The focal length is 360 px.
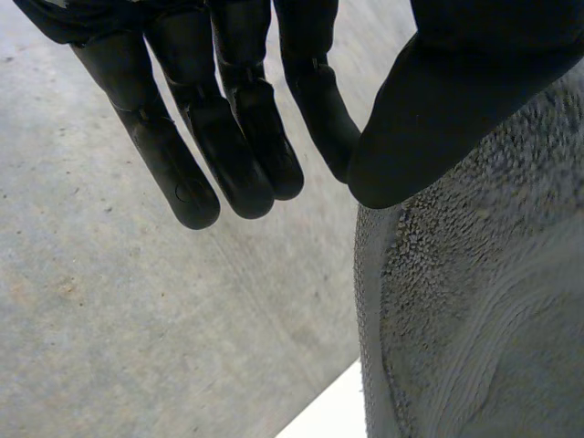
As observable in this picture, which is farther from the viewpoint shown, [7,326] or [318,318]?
[318,318]

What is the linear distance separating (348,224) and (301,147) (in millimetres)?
191

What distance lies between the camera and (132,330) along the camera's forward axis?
0.584 metres

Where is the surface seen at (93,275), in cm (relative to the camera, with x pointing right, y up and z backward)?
(-32.5, -8.6, -58.0)

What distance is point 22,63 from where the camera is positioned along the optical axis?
0.605m

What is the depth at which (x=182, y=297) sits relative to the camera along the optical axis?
2.036ft

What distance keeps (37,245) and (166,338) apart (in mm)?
252

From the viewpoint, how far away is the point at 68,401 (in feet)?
1.755

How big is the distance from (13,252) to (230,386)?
408mm

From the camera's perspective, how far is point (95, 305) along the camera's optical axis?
572 mm

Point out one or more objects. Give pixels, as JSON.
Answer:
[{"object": "towel", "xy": [474, 319]}]

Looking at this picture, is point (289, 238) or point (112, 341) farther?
point (289, 238)

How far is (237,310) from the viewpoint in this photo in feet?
2.131

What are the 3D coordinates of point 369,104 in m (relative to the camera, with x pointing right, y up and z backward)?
(0.182, 0.281, -0.853)

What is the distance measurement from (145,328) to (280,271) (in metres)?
0.256

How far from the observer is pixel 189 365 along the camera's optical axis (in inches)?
23.75

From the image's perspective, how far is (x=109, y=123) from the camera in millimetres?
636

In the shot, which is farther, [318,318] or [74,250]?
[318,318]
